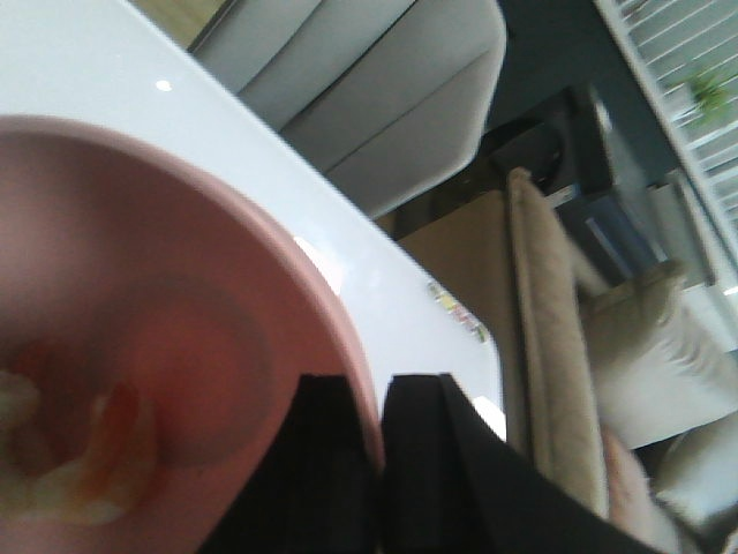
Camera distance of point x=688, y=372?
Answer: 1718 mm
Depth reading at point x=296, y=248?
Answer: 124 mm
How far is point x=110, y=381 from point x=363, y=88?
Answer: 938 mm
